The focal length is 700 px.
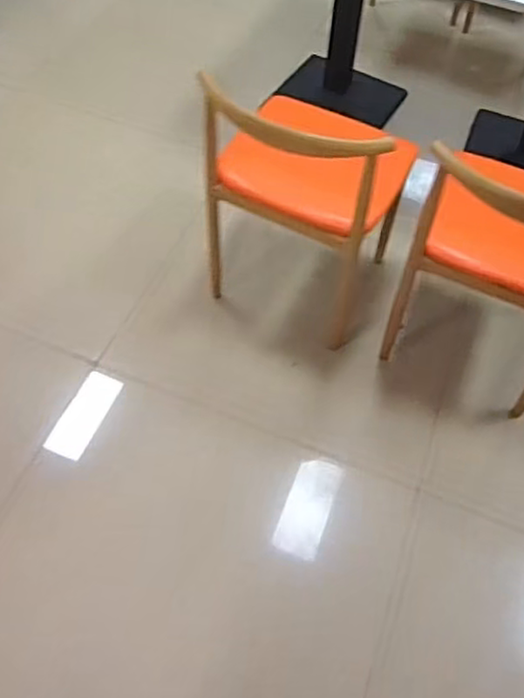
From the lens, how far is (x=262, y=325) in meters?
2.029

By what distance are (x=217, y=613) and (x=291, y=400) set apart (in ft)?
1.830

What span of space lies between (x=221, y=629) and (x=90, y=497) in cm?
44.2

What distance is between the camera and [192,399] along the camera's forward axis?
206.4cm

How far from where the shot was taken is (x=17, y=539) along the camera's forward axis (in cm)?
174.6

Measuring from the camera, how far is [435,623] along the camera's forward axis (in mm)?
1741

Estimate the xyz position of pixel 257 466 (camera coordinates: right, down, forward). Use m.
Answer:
(-0.006, 0.311, 2.081)

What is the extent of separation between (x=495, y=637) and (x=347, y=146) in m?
1.198

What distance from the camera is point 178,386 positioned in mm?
2048

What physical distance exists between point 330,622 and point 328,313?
755mm

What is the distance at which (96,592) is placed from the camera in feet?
5.904

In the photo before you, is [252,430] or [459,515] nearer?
[459,515]

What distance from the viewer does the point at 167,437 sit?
2.061m

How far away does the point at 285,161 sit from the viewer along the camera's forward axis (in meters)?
2.022

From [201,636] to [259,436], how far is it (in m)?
0.513

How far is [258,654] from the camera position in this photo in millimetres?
1764

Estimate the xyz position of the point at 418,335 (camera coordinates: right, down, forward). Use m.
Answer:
(0.430, -0.048, 1.922)

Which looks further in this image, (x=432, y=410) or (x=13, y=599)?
(x=432, y=410)

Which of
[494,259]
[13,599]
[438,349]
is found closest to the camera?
[13,599]

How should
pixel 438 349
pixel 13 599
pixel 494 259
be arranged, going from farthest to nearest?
pixel 494 259
pixel 438 349
pixel 13 599

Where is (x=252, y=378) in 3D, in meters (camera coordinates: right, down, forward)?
(-0.022, 0.069, 2.063)

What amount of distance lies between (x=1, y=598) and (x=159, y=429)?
0.558 metres
